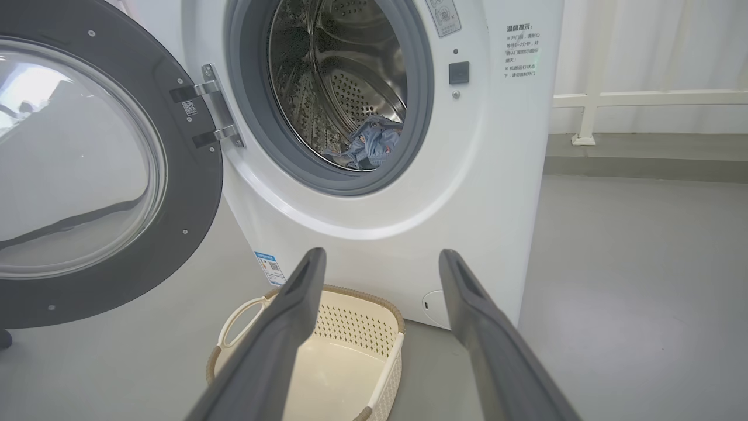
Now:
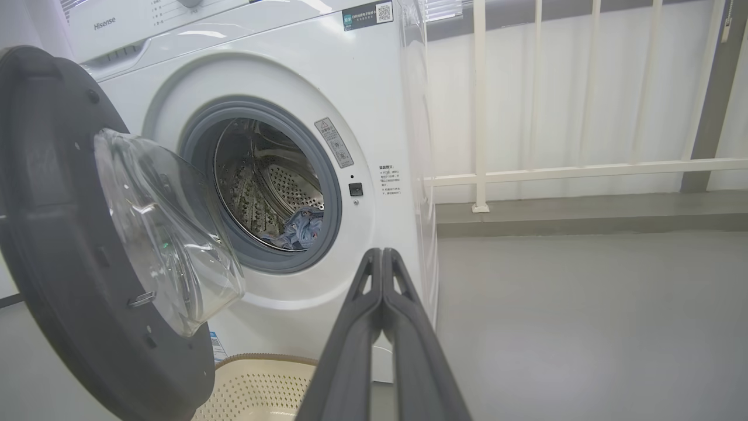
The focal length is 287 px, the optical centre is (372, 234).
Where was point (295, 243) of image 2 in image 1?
[363, 161]
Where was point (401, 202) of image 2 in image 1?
[532, 89]
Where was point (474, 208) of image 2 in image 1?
[575, 140]
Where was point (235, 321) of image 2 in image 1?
[293, 247]
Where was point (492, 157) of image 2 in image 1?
[610, 73]
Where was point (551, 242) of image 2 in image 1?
[676, 189]
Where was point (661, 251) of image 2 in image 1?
out of view
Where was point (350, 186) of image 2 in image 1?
[451, 67]
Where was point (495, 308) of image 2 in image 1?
[599, 263]
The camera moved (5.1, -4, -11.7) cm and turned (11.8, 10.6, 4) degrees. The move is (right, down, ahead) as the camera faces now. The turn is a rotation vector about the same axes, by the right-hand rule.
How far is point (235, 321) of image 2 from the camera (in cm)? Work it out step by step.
In image 1: (293, 247)
Lens distortion: small
Corrected for the turn = (293, 247) rotated by (-11.8, -10.6, -4) degrees = (231, 319)
Shift in x = 231 − 235 = -4 px, too small to triangulate
Depth by eye ≈ 67.3 cm
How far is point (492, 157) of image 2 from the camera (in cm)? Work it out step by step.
In image 1: (610, 73)
Lens distortion: too large to triangulate
Depth by eye ≈ 134.8 cm
